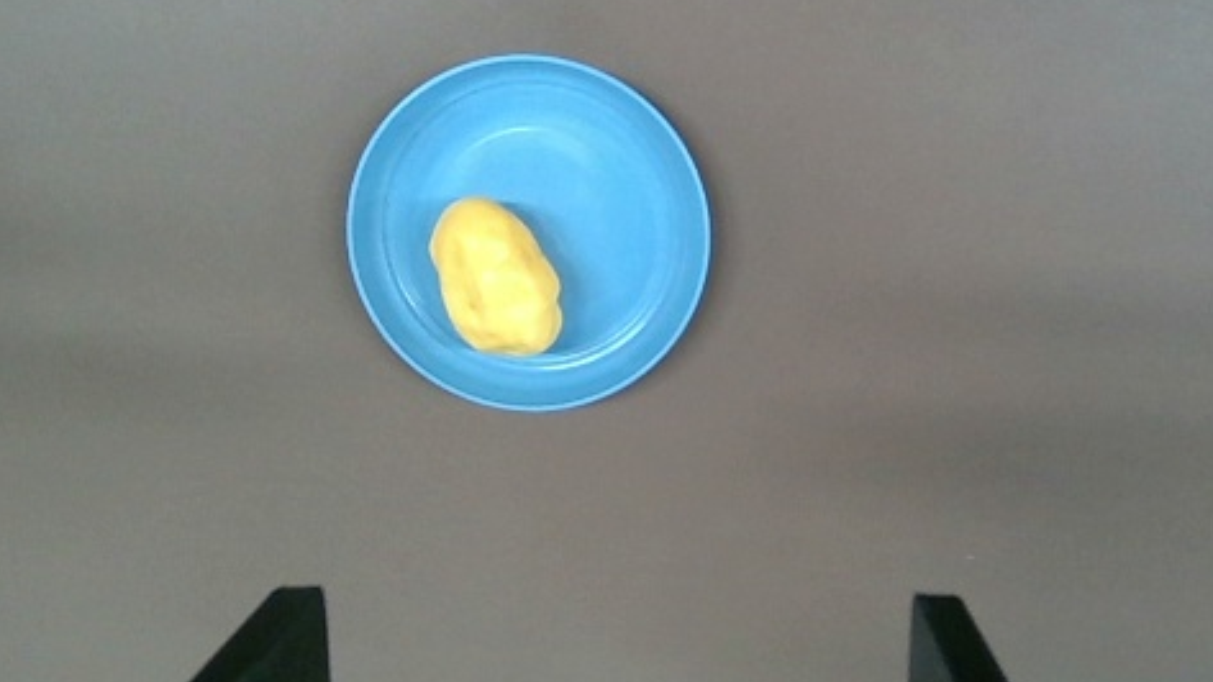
What is the true length of the potato at (496,275), not its size in pixels? Report lengths in cm.
=> approximately 8.7 cm
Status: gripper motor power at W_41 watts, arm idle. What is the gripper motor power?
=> W_41 watts
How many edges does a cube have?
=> A cube has 12 edges.
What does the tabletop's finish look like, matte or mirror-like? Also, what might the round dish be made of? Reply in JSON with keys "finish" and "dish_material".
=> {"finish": "matte", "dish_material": "plastic or glazed ceramic"}
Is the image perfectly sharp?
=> No, it looks a little soft and grainy.
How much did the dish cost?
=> I can't tell its price from a photo.
